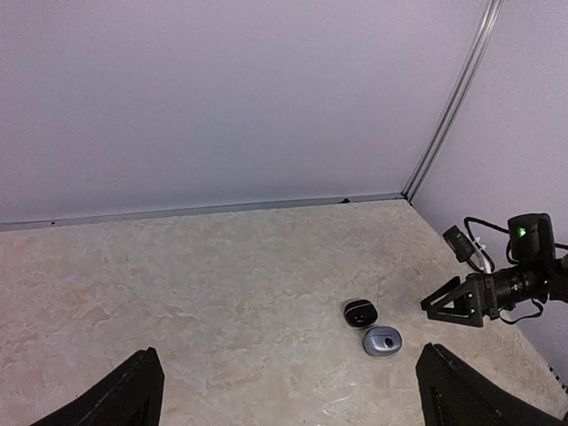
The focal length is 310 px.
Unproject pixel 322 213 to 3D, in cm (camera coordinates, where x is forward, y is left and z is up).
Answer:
(69.1, -8.3, 0.0)

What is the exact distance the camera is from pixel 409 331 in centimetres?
48.2

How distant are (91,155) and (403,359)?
23.97 inches

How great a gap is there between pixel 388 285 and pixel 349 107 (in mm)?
365

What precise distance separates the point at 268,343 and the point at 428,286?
14.31 inches

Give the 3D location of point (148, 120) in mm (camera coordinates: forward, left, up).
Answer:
(467, 224, 153)

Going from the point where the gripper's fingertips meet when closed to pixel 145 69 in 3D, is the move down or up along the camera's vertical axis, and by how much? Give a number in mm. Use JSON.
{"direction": "up", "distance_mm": 269}

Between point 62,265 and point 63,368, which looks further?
point 62,265

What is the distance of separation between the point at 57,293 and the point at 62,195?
197 millimetres

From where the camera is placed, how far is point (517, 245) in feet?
1.20

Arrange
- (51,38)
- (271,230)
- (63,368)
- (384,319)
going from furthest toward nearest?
(271,230) → (384,319) → (51,38) → (63,368)

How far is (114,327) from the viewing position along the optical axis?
0.36 m

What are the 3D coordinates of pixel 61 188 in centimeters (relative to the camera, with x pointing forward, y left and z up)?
(46.2, 39.9, 4.5)

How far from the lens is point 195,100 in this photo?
0.48 metres

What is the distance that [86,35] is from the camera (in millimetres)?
333

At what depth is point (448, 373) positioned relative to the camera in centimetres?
7.4

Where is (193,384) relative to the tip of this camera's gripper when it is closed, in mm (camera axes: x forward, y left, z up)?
(239, 114, -158)

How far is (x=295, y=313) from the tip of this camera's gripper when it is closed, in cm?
38.2

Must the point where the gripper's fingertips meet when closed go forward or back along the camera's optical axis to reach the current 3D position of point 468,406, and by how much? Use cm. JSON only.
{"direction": "back", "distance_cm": 3.3}

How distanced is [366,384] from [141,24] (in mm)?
608

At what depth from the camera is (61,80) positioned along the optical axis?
0.35 meters

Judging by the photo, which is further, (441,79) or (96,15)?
(441,79)

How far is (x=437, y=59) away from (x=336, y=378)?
2.292ft

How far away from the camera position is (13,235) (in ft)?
1.32

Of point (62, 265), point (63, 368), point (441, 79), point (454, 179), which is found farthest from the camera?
point (454, 179)

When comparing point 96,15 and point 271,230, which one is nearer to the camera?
point 96,15

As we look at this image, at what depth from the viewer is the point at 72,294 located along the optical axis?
37.2 cm
